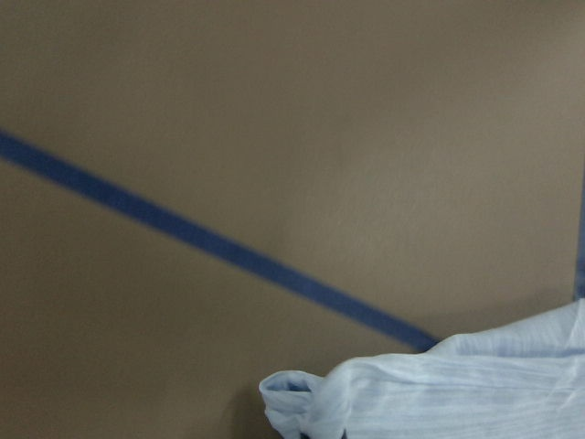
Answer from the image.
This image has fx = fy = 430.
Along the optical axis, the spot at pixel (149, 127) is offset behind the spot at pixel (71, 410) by 27 millimetres.
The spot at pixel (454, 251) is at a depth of 222 millimetres.
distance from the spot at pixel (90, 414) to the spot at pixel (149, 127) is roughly 114 millimetres
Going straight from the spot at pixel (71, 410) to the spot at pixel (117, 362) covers 22 millimetres.
